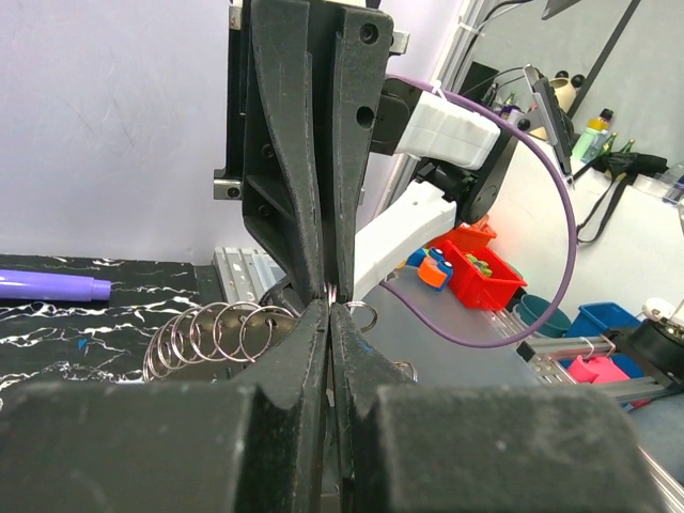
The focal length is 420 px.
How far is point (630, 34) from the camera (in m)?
2.245
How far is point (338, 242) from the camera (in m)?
0.162
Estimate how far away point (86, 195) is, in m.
0.573
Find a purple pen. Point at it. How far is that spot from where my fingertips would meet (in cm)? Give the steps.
Where the fingertips would meet: at (328, 311), depth ≈ 14.9 cm
Purple pen: at (17, 283), depth ≈ 48.5 cm
Ahead = object depth − fingertip depth = 48.5 − 14.9 = 33.6 cm
Right of the fingertips ≈ -37.0 cm
Down from the fingertips ≈ 1.0 cm
Total distance = √(ahead² + right² + down²) = √(33.6² + (-37.0)² + 1.0²) = 50.0 cm
